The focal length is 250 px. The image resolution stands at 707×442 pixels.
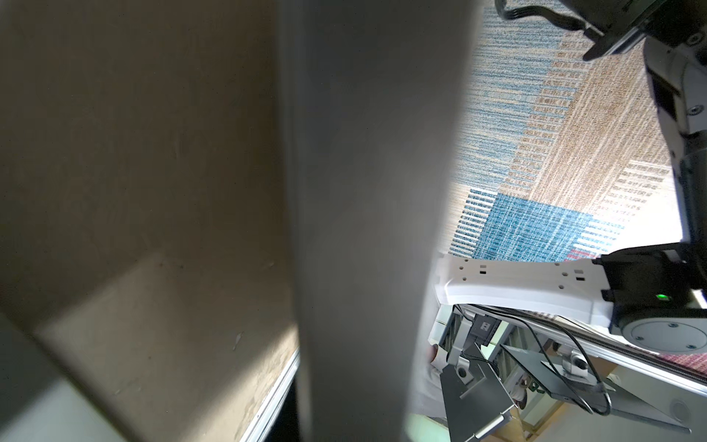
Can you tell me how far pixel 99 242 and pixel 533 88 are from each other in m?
0.69

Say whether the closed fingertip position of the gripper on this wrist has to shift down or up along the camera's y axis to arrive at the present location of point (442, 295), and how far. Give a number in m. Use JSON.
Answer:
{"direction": "down", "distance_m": 0.062}

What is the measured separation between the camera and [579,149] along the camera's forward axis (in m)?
0.52

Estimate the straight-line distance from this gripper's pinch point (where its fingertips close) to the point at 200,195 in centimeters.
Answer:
8.6

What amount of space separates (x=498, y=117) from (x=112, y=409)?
691 millimetres

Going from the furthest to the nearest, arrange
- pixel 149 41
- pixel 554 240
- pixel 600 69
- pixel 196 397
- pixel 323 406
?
pixel 554 240
pixel 600 69
pixel 196 397
pixel 149 41
pixel 323 406

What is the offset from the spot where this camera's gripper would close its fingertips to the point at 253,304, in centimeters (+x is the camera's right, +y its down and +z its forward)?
(-6.0, 0.4, 6.7)

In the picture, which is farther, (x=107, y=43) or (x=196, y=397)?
(x=196, y=397)

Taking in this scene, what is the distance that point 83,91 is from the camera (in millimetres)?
66

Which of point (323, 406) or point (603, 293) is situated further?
point (603, 293)

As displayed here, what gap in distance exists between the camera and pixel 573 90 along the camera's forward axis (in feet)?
1.60

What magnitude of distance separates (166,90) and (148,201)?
0.120ft

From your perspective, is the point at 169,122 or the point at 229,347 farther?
the point at 229,347

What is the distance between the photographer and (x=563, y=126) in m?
0.52

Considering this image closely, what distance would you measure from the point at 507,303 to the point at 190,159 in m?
0.40

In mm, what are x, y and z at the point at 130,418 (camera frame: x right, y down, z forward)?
(-88, 78, 101)

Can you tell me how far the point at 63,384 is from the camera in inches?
3.01

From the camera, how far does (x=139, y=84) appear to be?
0.251 ft

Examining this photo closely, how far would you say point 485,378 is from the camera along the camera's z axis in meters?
0.66

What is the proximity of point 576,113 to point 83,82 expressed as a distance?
0.71m

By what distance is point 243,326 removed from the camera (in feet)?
0.52

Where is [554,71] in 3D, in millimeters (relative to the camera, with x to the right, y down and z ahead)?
(416, -268, 489)

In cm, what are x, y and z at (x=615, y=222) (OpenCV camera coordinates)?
(59.8, 1.4, 54.3)

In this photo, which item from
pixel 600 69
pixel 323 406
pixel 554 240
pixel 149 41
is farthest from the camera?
pixel 554 240

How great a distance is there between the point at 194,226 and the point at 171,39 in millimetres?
65

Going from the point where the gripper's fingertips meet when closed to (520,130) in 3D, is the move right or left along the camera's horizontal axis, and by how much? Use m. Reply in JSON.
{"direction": "right", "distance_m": 0.391}

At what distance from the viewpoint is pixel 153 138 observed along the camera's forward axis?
84mm
